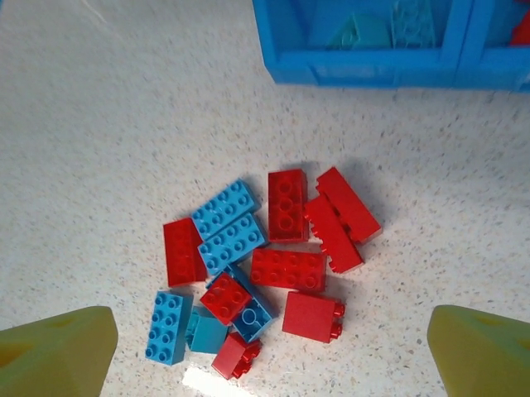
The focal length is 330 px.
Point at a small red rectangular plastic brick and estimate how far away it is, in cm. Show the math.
Position in the image: (286, 269)
Edges: (251, 267), (325, 273)
Size in pixels = sqrt((325 - 251)**2 + (273 - 267)**2) = 74 px
Actual size ~ 6.4 cm
Depth = focal length * actual size / size in pixels = 330 * 6.4 / 74 = 28.5 cm
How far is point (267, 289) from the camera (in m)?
0.298
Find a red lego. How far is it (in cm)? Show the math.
Position in the image: (311, 318)
Edges: (310, 338), (317, 296)
Size in pixels = sqrt((317 - 310)**2 + (338 - 296)**2) = 43 px
Actual size ~ 3.2 cm
Depth = focal length * actual size / size in pixels = 330 * 3.2 / 43 = 24.6 cm
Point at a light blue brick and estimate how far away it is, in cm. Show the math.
Position in the image: (166, 343)
Edges: (163, 363), (174, 294)
Size in pixels = sqrt((174 - 163)**2 + (363 - 294)**2) = 70 px
Actual size ~ 6.2 cm
Depth = focal length * actual size / size in pixels = 330 * 6.2 / 70 = 29.2 cm
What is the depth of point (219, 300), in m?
0.270
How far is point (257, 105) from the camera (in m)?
0.346
